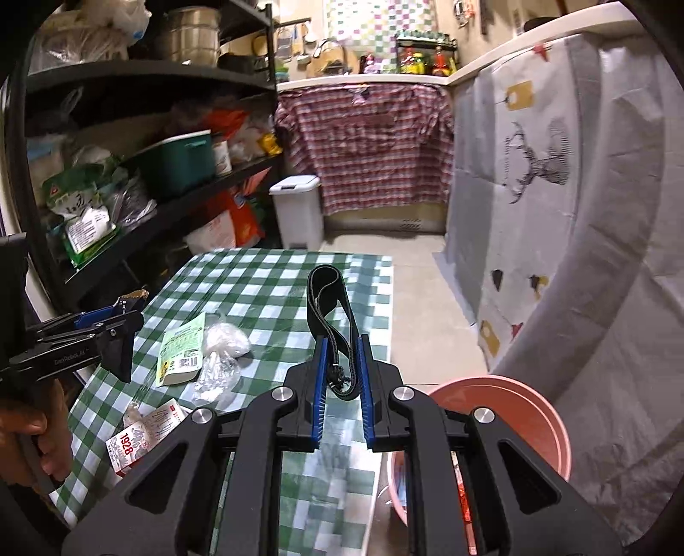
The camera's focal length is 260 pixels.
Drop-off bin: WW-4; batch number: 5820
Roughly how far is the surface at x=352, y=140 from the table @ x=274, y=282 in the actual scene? ~0.905 meters
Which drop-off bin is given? The drop-off bin is WW-4.
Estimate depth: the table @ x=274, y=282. ~0.486 meters
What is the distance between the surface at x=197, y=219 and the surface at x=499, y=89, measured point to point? ~0.937 meters
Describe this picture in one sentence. A black gripper holds a dark looped strap in a cluttered kitchen with loaded shelves, a checked surface and a round tub on the floor.
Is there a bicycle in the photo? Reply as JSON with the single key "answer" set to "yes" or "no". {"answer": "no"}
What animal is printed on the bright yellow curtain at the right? The curtain is grey and white; a deer.
